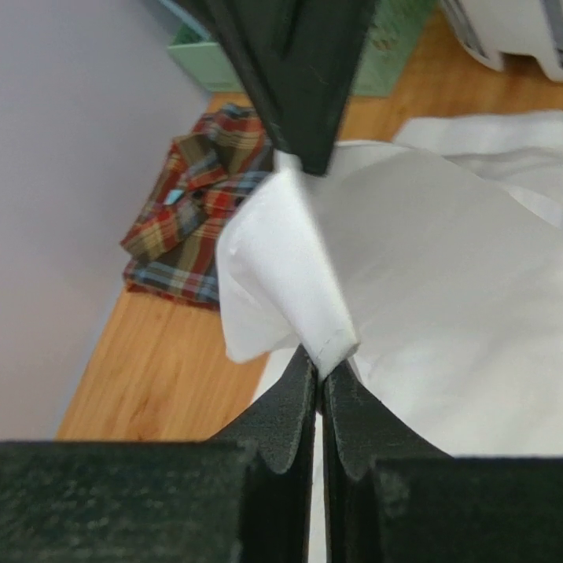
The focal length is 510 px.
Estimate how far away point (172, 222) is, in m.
0.593
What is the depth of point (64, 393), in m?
0.652
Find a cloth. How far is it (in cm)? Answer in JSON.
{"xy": [219, 160], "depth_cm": 61.5}
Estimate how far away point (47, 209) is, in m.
0.608
